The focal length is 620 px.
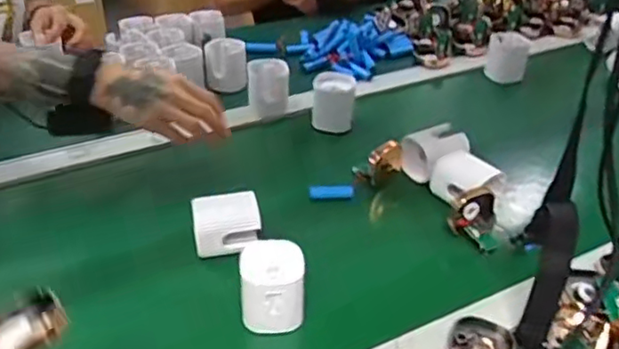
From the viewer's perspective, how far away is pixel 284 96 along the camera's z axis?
0.859 metres

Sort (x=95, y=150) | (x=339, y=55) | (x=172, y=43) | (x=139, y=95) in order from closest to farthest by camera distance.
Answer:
1. (x=139, y=95)
2. (x=95, y=150)
3. (x=172, y=43)
4. (x=339, y=55)

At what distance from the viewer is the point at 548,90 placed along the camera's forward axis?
0.973m

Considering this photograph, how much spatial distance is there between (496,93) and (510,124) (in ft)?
0.200

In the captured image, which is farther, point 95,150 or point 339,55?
point 339,55

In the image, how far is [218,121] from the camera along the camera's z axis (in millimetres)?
718

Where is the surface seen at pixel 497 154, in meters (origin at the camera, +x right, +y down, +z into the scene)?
(0.312, -0.033, 1.022)

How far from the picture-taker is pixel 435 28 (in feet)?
3.723

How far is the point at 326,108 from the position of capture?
0.851 metres

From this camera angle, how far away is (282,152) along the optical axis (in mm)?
865

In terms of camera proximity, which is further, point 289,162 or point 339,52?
point 339,52

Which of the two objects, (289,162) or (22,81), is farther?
(289,162)

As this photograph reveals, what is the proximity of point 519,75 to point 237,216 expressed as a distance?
60.4cm

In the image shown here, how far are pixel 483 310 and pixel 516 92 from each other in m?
0.564

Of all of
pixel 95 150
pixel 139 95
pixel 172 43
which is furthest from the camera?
pixel 172 43

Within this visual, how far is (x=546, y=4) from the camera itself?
1222 millimetres

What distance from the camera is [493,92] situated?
1041mm

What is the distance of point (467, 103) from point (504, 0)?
0.259m

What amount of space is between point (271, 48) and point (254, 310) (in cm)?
61.5

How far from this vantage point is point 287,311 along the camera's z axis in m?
0.543

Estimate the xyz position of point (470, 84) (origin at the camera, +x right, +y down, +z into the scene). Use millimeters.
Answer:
(279, -156, 1065)

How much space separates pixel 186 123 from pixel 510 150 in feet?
1.837

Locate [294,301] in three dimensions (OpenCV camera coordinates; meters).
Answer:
(-0.013, 0.111, 0.542)
